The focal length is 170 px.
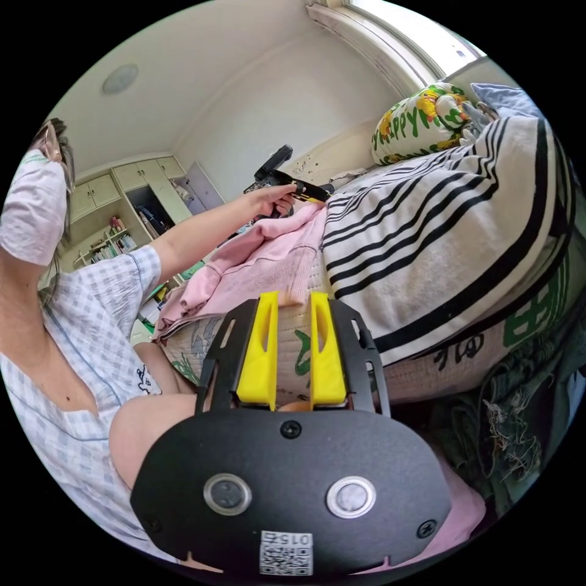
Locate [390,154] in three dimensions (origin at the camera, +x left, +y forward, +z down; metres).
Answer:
(-0.867, 1.043, -1.238)

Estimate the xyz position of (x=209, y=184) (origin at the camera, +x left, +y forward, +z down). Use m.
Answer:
(1.505, 2.516, -2.007)

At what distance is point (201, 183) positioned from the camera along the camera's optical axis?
8.258 ft

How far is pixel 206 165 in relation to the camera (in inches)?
90.10

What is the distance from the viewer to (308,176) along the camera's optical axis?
6.714 ft

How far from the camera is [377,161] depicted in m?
1.270

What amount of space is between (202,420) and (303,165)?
8.806 ft

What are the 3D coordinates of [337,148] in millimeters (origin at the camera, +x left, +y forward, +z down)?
(-585, 1699, -1907)

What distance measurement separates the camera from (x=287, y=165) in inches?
80.56

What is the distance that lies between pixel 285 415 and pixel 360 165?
255.2 cm

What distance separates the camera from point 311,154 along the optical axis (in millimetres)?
1859

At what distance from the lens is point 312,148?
1.828 m

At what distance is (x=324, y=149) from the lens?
176.6 centimetres

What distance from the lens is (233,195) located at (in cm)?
258.4
